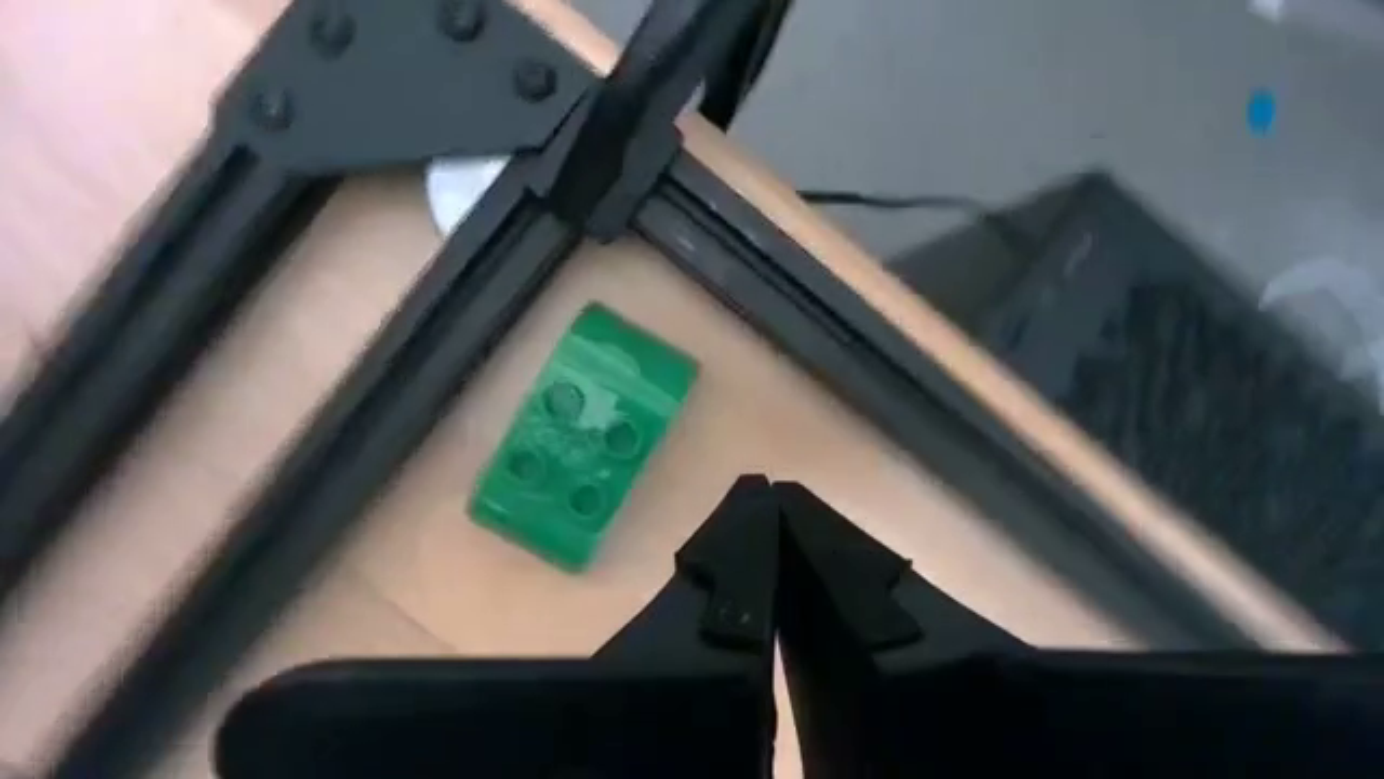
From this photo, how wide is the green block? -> 3.0 cm
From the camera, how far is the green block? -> 16.3 cm
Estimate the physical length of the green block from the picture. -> 5.8 cm
